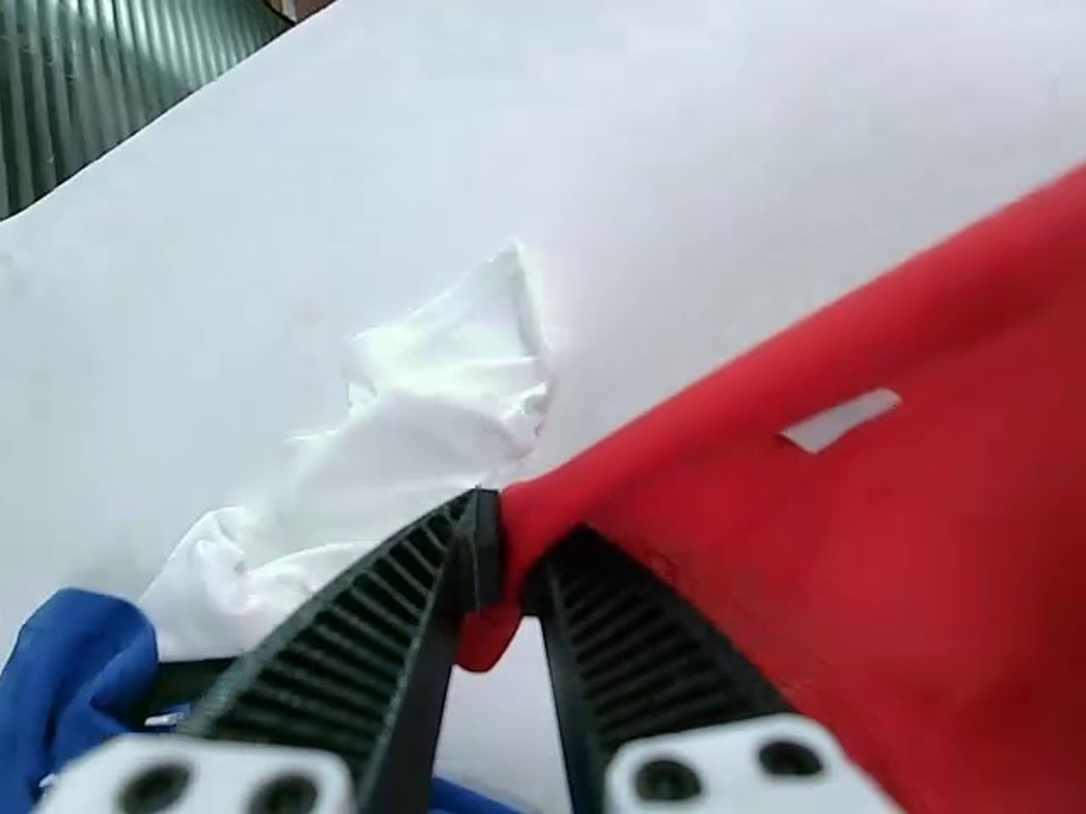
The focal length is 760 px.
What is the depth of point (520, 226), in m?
0.35
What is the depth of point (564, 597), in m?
0.11
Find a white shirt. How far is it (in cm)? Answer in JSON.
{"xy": [443, 409], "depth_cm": 32.4}
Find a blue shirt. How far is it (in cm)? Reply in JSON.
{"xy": [68, 680], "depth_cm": 31.5}
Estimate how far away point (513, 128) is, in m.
0.37
